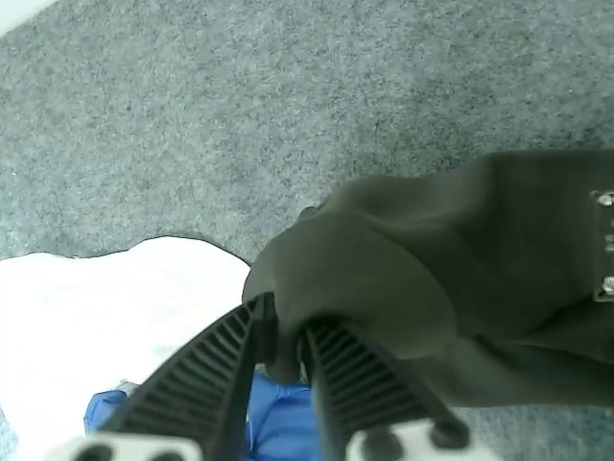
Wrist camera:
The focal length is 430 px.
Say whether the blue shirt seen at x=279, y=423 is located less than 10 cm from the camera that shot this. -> no
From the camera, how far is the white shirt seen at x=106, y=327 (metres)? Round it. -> 0.30 m
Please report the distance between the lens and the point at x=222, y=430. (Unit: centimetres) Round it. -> 8 cm
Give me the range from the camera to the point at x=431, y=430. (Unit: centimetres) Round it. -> 8 cm
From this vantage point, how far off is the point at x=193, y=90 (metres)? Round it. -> 0.32 m
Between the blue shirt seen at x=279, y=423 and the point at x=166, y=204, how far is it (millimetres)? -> 171 mm
